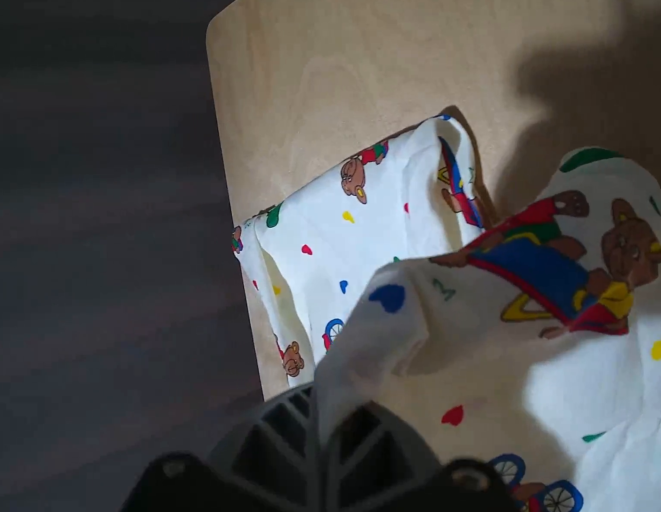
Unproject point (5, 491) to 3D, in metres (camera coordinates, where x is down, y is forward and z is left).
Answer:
(0.448, 0.673, 0.620)

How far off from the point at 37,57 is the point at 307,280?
71.6 cm

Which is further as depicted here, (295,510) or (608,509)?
(608,509)

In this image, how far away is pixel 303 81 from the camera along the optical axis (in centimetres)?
28.2

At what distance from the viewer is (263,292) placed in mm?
331

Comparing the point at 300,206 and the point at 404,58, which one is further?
the point at 300,206

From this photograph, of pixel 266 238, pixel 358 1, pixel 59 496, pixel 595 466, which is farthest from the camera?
pixel 59 496

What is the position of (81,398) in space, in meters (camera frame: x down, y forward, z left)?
(0.277, 0.764, 0.486)

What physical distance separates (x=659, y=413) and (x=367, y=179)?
169 millimetres

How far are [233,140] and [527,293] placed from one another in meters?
0.30

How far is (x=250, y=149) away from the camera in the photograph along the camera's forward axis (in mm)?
348

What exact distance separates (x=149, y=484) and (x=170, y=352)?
0.88 metres

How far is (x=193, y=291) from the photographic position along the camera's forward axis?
2.961ft

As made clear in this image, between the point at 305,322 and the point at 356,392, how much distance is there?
222mm

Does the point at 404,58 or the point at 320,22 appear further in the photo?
the point at 320,22

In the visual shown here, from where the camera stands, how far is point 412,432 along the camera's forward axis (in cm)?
8.9

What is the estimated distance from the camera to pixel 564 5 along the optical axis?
158 mm

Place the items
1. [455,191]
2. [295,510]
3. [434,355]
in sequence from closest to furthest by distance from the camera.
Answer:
[295,510] < [434,355] < [455,191]

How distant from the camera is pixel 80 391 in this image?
761 mm

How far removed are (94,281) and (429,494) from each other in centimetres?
83.9

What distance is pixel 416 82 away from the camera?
0.718 ft

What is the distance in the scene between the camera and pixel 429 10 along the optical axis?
0.20m

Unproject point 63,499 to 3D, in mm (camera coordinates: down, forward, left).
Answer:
(488, 742, 537)
